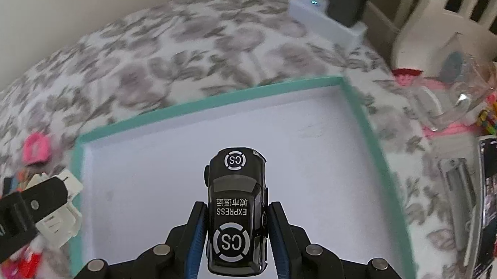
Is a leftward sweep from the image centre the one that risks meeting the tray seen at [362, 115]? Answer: no
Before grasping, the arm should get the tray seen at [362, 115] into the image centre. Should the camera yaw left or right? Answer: right
